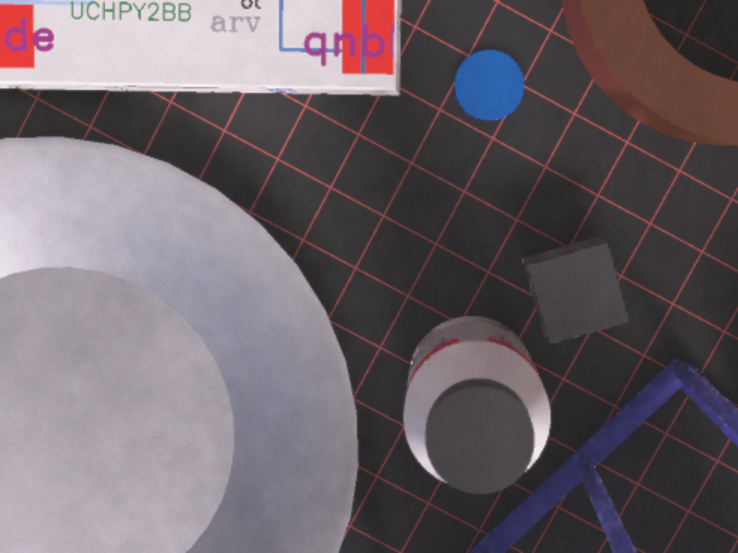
In the actual world, the spot at pixel (189, 549) is how far from the box at (116, 11) in cm? Tell me briefly. Answer: That's roughly 18.5 cm.
Could you estimate how far the coin at (489, 84) is from the camera in cm? Tell me briefly. Answer: 44.2 cm or so.
In this image, is the plate at (75, 438) over 23 cm away from the camera? Reply YES or NO. Answer: YES
what is distance of the box at (116, 11) to the camera
Measure in cm. Tell me briefly. Answer: Depth: 40.8 cm.
What is the depth value of the spot at pixel (315, 245) in cm? Tell me briefly. Answer: I'd estimate 45.3 cm.
what depth is the spot at pixel (498, 532) at
Measure in cm. Tell me briefly. Answer: About 45.0 cm.
What's the depth of the spot at pixel (189, 549) in this frame in cm? Tell me briefly. Answer: Estimated at 46.1 cm.
Measure the straight-line distance from the spot at pixel (498, 532) to the coin at (489, 84). Measure in cm. Tell me briefly. Answer: approx 15.3 cm
